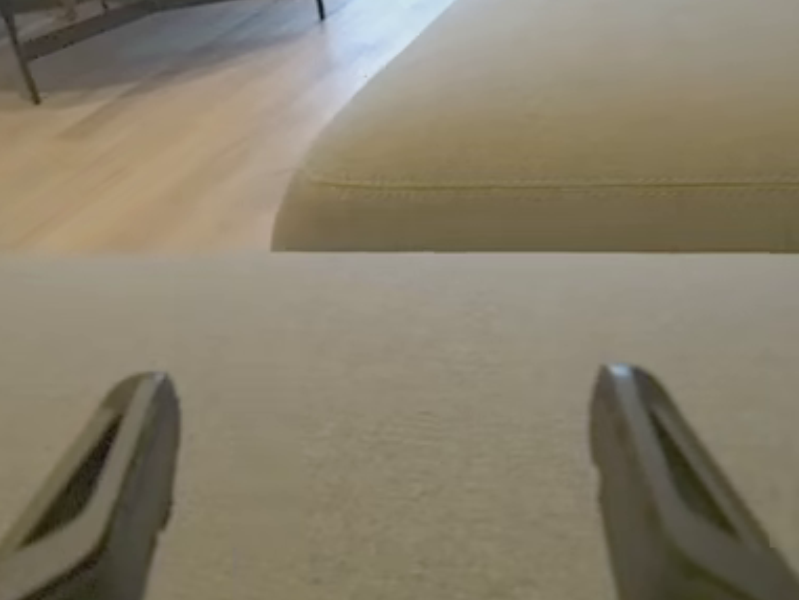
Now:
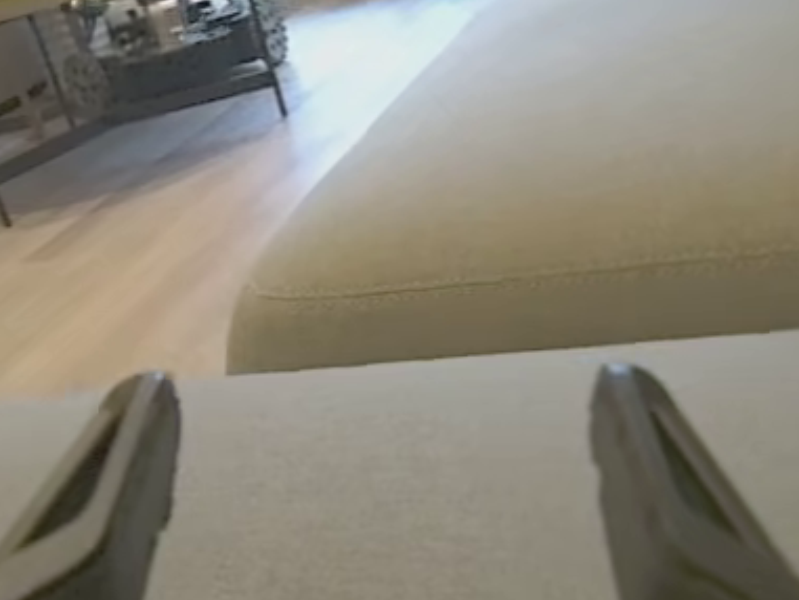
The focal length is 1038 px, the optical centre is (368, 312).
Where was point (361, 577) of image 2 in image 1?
[431, 428]
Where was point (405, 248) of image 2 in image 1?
[462, 144]
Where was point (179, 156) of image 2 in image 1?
[212, 49]
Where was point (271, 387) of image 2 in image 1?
[334, 257]
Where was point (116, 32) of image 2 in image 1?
out of view
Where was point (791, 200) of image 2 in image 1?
out of view
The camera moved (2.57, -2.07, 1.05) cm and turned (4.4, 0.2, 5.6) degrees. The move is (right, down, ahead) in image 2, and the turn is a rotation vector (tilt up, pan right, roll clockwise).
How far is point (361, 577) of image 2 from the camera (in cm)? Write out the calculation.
Same point in image 1: (431, 428)
Lens distortion: small
Without the rotation = (431, 428) rotated by (-4.4, -0.2, -5.6) degrees = (443, 503)
Parallax in x = 443 - 361 = 82 px
Pixels from centre = 443 - 368 = 75 px
Depth = (focal length * move right - pixels from centre * move ahead) / parallax = (1038 * 2.57 - 75 * 1.05) / 82 = (2667.66 - 78.75) / 82 = 2588.91 / 82 = 31.6 cm
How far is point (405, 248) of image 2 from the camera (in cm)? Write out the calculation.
Same point in image 1: (462, 144)
Lens distortion: small
Without the rotation = (462, 144) rotated by (-4.4, -0.2, -5.6) degrees = (445, 217)
Parallax in x = 445 - 405 = 40 px
Pixels from centre = 445 - 368 = 77 px
Depth = (focal length * move right - pixels from centre * move ahead) / parallax = (1038 * 2.57 - 77 * 1.05) / 40 = (2667.66 - 80.85) / 40 = 2586.81 / 40 = 64.7 cm
